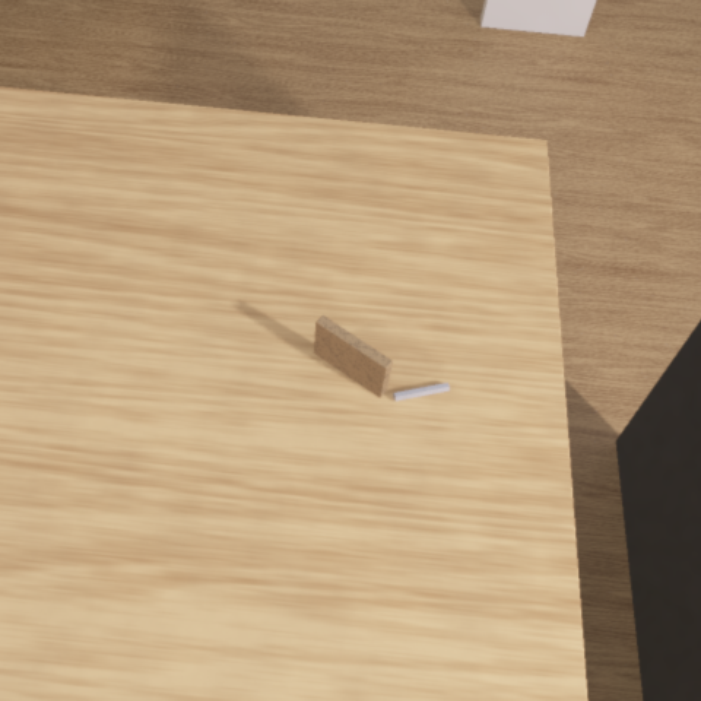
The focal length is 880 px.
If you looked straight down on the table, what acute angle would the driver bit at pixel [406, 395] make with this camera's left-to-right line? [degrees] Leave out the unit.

15

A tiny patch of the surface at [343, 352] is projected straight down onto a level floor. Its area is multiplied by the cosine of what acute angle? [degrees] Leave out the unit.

90

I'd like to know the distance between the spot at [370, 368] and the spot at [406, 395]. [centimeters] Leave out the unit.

5

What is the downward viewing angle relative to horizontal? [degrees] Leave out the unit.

56

